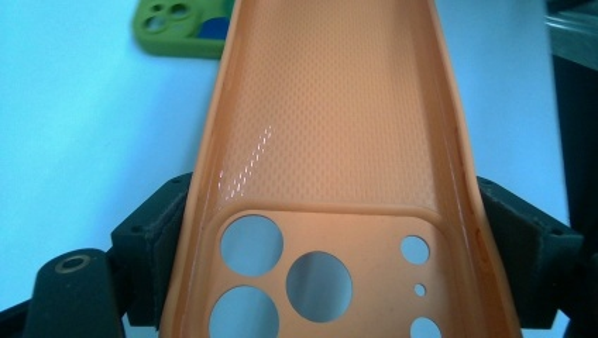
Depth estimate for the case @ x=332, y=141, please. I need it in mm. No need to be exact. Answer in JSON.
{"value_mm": 103}
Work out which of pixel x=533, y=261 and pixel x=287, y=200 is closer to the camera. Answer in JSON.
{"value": "pixel x=533, y=261"}
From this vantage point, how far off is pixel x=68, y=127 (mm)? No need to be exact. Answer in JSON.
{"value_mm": 171}
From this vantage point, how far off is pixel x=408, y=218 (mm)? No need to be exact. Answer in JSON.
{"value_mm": 88}
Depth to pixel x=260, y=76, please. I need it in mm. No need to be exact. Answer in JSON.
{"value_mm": 127}
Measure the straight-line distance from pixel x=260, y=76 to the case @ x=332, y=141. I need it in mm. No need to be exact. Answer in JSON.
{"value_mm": 47}
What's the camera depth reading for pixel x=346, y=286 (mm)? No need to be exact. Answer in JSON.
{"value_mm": 145}
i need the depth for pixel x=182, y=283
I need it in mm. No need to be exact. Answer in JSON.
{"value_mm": 73}
